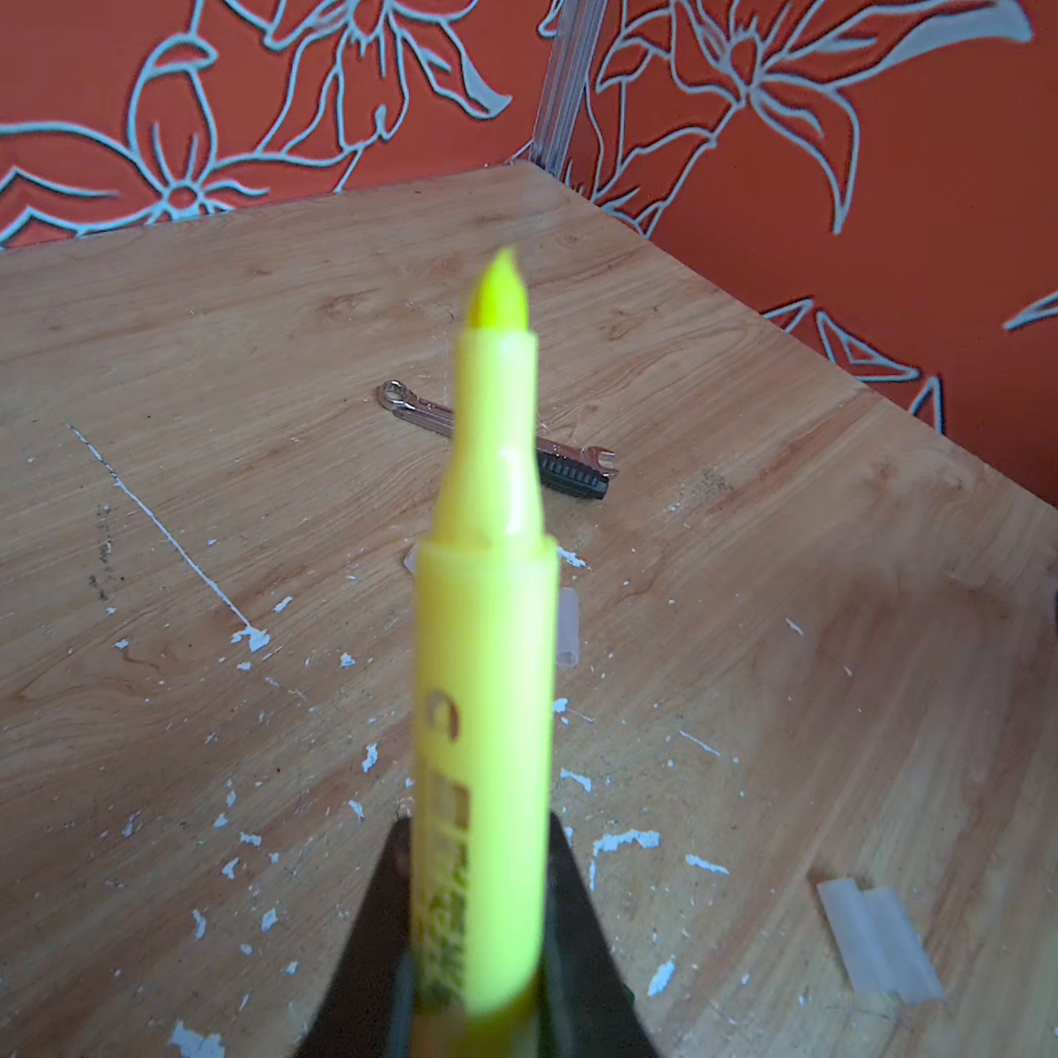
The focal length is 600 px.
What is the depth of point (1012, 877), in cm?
27.5
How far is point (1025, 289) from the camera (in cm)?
49.5
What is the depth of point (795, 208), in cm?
59.5
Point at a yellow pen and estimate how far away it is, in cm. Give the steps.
Position in the image: (487, 578)
Opposite edges: (415, 651), (552, 654)
Size in the image = sqrt((552 - 415)^2 + (654 - 651)^2) = 137 px
Physical size ≈ 1.3 cm
Depth = focal length * physical size / size in the image = 600 * 1.3 / 137 = 5.7 cm
